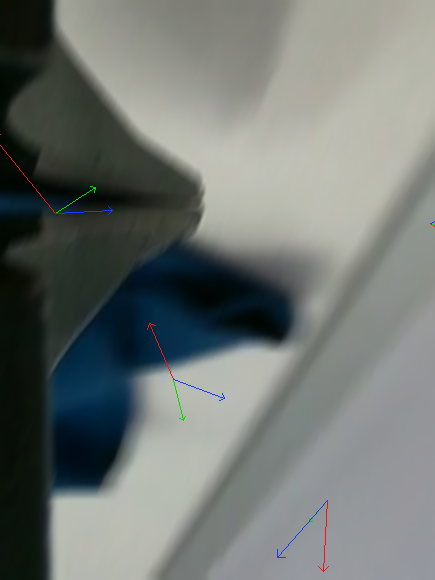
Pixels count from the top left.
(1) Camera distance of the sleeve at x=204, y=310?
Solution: 20.5 cm.
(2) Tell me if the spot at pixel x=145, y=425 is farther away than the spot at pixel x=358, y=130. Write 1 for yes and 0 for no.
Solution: 1
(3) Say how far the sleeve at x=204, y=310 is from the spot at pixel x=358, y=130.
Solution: 6.8 cm.
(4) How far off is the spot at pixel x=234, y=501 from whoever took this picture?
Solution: 31.7 cm.
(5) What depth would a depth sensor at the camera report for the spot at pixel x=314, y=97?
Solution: 15.8 cm.
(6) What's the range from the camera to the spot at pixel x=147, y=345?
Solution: 22.0 cm.
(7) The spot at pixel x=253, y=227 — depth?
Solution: 19.0 cm.
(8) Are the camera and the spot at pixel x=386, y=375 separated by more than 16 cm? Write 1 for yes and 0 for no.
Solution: 1
